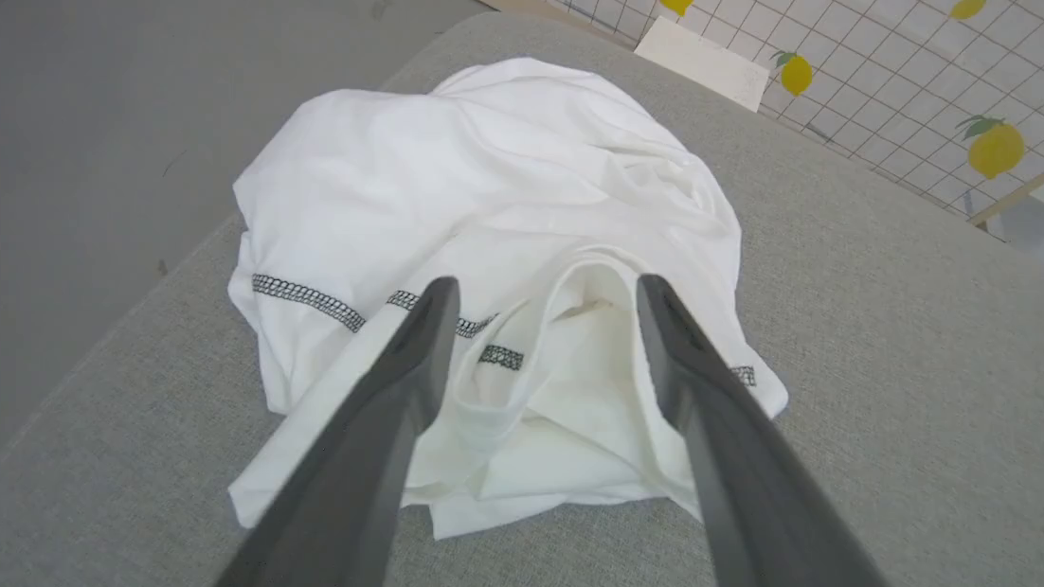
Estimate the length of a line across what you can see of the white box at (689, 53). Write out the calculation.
Actual size ≈ 22.1 cm
Opposite edges: (646, 32), (764, 91)
Size in the image = √((764 − 646)² + (91 − 32)²) = 132 px
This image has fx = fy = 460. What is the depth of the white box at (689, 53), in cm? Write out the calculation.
Depth = focal length × actual size / size in the image = 460 × 22.1 / 132 = 77.0 cm
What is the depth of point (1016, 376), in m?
0.277
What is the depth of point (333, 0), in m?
0.932
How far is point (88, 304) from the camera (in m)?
0.568
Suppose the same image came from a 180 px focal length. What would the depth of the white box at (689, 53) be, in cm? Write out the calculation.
Depth = focal length × actual size / size in the image = 180 × 22.1 / 132 = 30.1 cm
